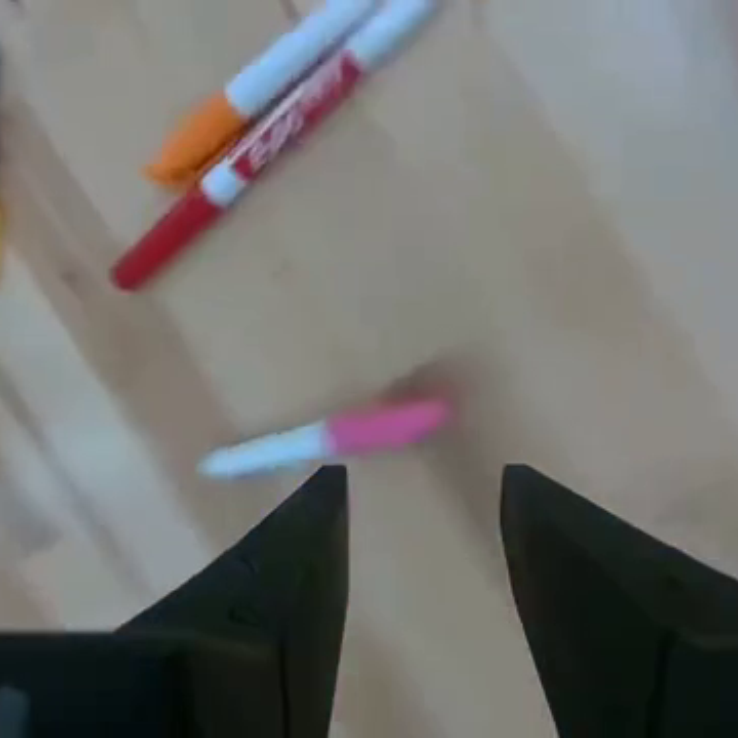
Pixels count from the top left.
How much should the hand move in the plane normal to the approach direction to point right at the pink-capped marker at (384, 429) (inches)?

Left 0.1 in; down 1.3 in

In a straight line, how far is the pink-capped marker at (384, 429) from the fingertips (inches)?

About 3.8 in

